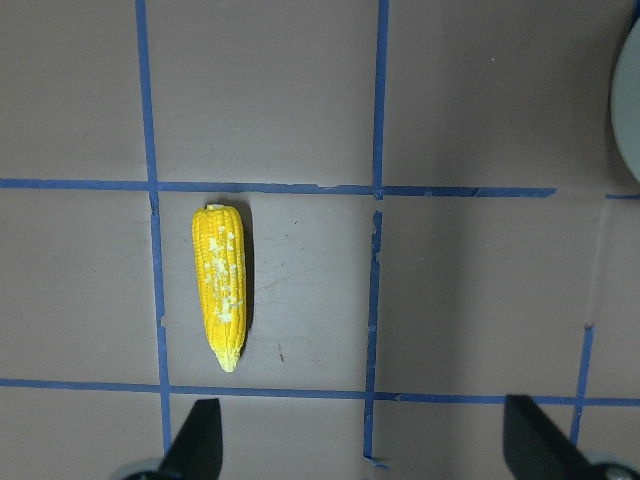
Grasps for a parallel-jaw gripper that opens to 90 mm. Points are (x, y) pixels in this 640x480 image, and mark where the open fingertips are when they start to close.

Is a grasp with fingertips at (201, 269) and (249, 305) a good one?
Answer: No

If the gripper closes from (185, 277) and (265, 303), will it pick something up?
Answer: Yes

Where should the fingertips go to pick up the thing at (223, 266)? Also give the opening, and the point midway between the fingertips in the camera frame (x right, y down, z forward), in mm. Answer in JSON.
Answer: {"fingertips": [[194, 289], [257, 287]], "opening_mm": 68, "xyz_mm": [-103, 50, 495]}

